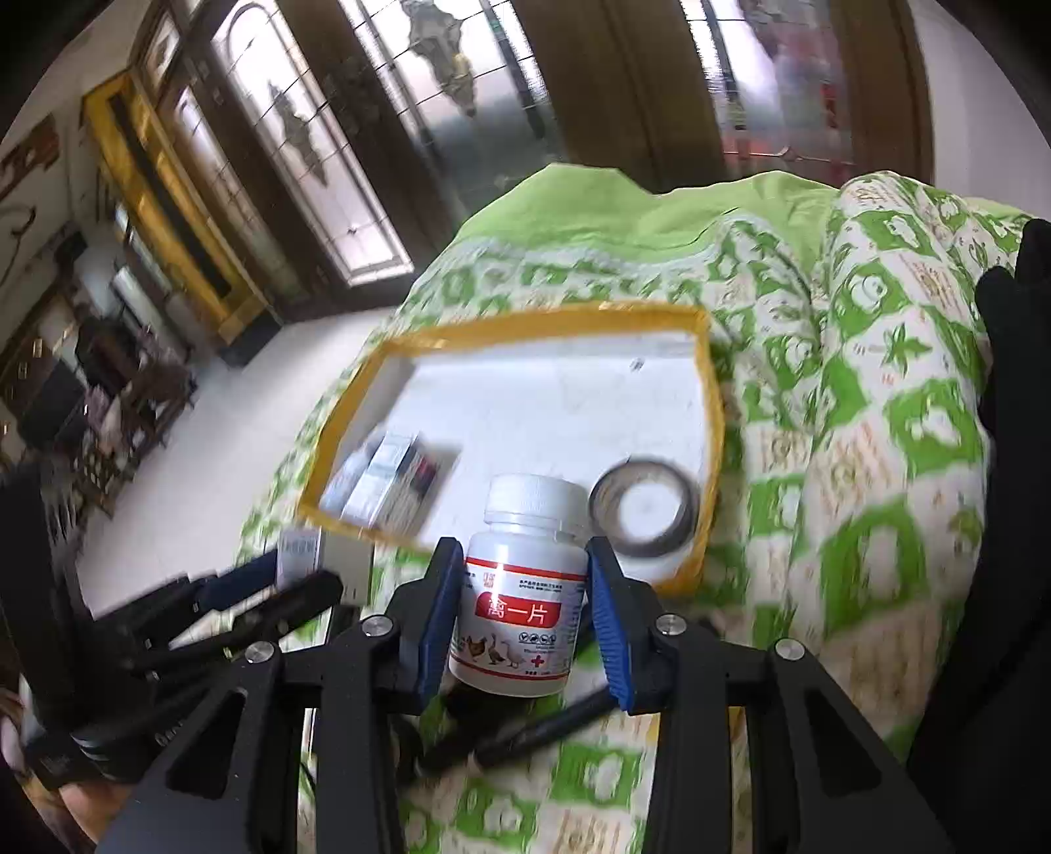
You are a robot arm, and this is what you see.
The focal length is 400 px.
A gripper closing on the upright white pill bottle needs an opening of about 3.4 centimeters.
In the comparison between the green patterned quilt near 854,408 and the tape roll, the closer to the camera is the green patterned quilt.
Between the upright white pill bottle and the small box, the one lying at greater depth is the small box.
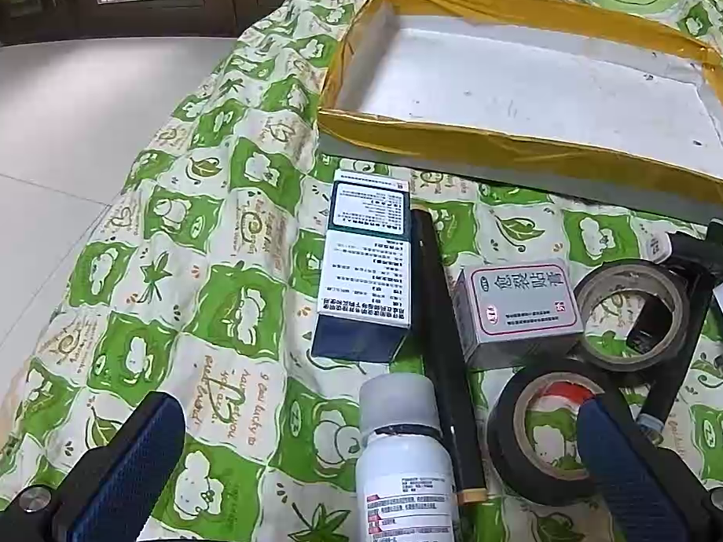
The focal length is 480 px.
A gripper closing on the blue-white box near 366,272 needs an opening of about 3.5 centimeters.
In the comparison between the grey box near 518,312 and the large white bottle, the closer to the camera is the large white bottle.
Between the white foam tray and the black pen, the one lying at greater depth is the white foam tray.
